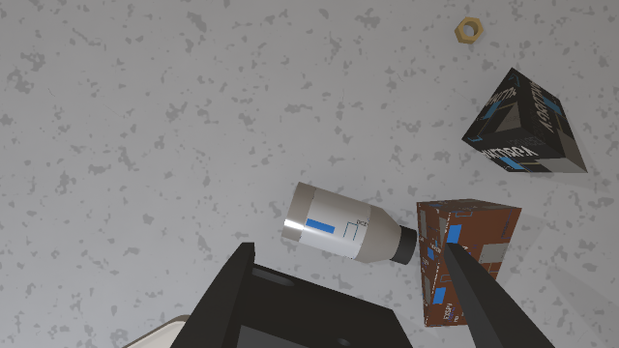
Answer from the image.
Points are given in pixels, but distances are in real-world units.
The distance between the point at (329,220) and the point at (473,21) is 21 centimeters.
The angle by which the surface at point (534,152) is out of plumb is 0 deg.
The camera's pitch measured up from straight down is 1 deg.
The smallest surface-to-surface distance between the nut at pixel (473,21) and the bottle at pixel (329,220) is 16 centimeters.
